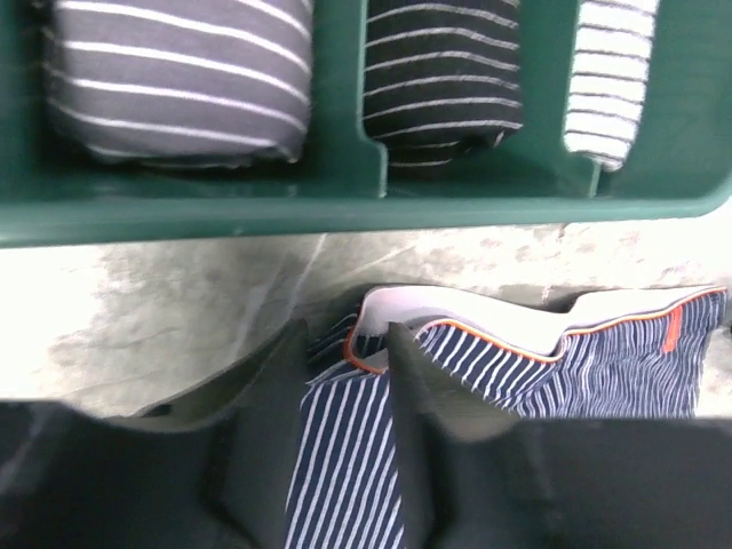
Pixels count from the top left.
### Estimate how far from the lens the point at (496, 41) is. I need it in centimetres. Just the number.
10.8

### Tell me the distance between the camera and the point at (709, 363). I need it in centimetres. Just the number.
33.0

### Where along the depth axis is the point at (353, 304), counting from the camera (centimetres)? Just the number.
17.7

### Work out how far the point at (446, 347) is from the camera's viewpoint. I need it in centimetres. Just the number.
19.5

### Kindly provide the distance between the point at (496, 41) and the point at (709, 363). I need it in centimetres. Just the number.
33.9

